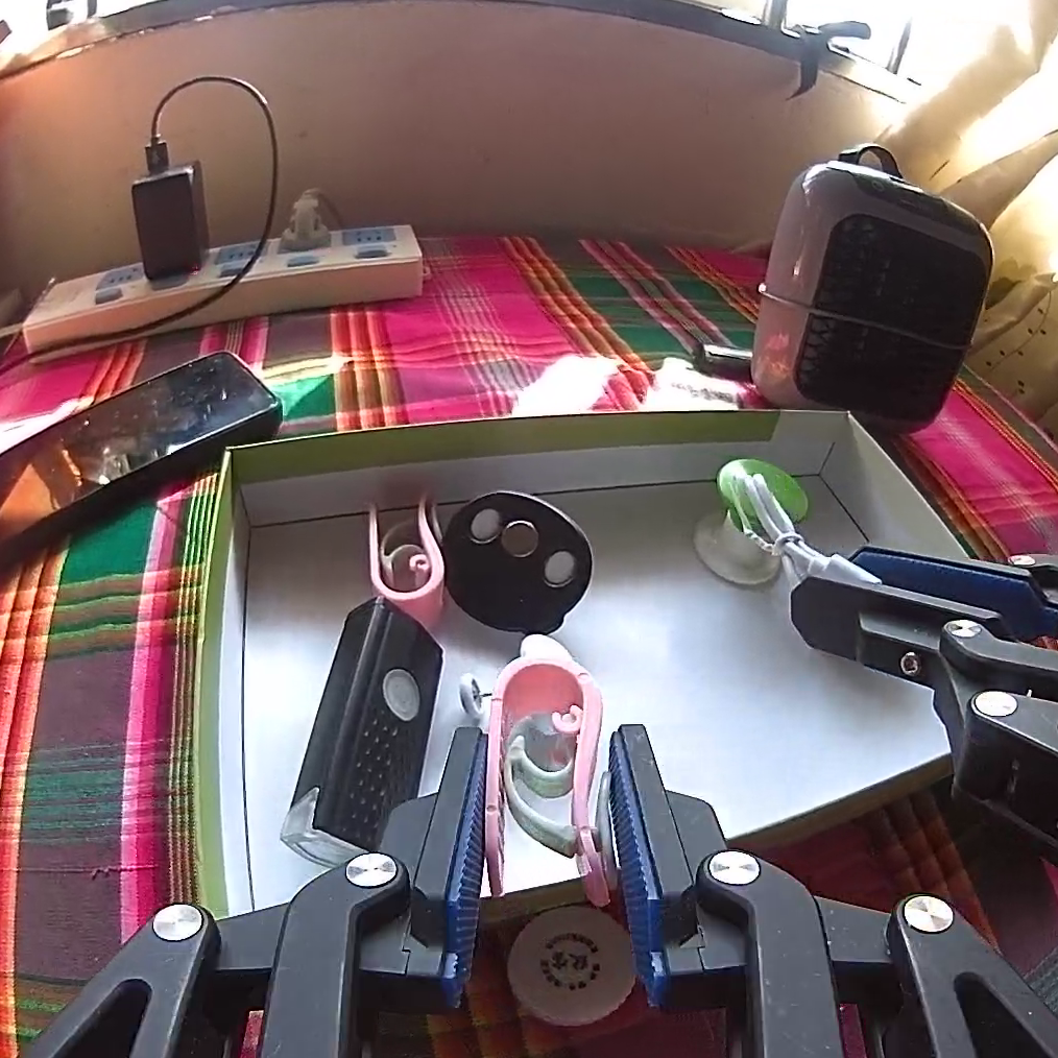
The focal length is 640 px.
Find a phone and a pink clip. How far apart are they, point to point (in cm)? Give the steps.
Phone: at (167, 426), depth ≈ 22.6 cm
Pink clip: at (404, 567), depth ≈ 18.8 cm
Offset in the image plane ≈ 12.8 cm
Depth offset = 22.6 − 18.8 = 3.8 cm
Distance = √(offset in the image plane² + depth offset²) = √(12.8² + 3.8²) = 13.4 cm
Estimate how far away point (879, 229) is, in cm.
22.3
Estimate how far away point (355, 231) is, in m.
0.357
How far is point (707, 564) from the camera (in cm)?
21.8
